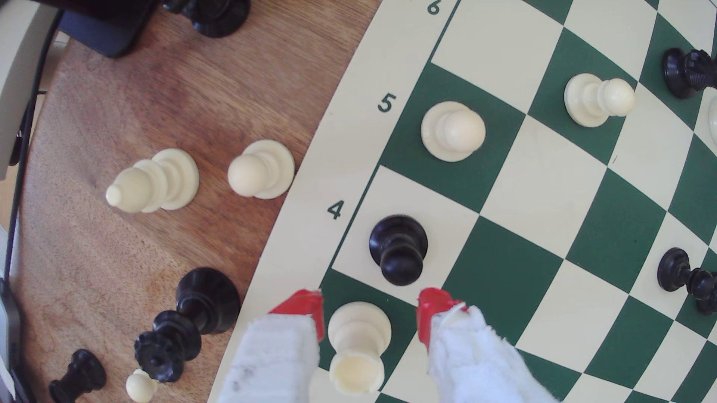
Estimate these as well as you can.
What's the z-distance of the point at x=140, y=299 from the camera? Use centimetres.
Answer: 15.5
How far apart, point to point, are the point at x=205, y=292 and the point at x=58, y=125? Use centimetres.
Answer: 9.9
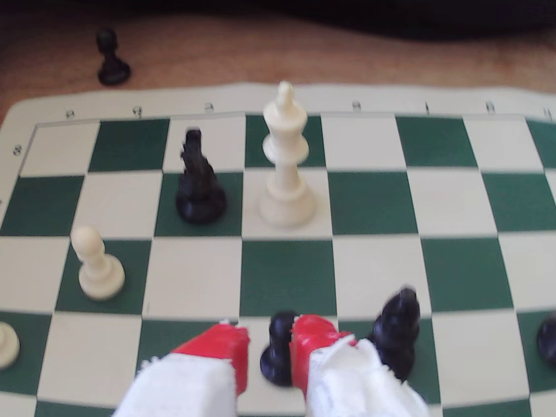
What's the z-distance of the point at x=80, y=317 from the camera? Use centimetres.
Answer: 22.4
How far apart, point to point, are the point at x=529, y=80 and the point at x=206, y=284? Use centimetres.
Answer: 22.3
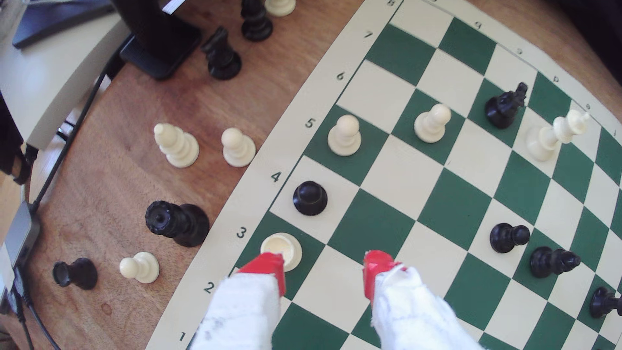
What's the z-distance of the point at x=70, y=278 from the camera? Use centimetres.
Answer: 17.6
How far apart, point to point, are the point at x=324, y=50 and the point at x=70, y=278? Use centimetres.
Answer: 21.2
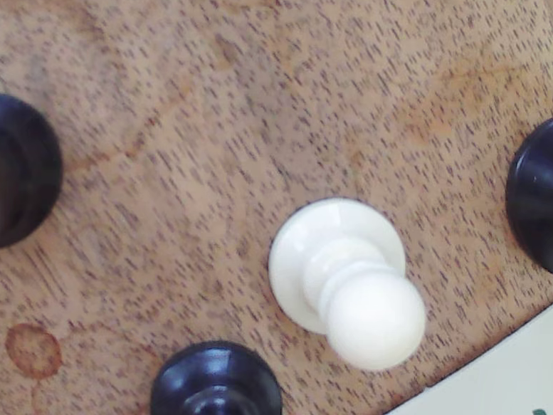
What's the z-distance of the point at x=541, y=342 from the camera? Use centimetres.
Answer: 12.7
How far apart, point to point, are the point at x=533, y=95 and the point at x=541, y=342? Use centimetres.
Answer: 3.7
